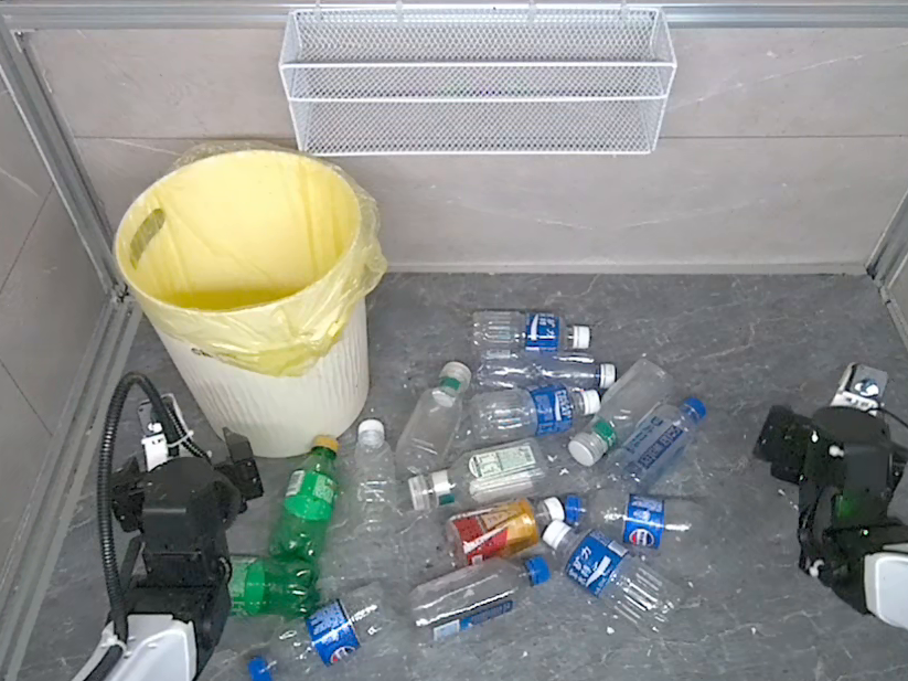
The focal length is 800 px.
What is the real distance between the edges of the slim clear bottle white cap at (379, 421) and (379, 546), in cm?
16.3
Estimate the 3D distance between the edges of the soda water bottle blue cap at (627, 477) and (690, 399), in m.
0.148
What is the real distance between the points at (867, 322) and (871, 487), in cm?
56.8
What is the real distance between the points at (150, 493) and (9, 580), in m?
0.467
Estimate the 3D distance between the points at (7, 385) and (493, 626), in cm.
66.6
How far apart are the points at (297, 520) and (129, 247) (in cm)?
35.5
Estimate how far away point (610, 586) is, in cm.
86.4
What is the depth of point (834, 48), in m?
0.995
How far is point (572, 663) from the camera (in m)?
0.863
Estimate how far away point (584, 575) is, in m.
0.875
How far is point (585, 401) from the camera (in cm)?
103.0
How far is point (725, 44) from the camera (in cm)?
99.2
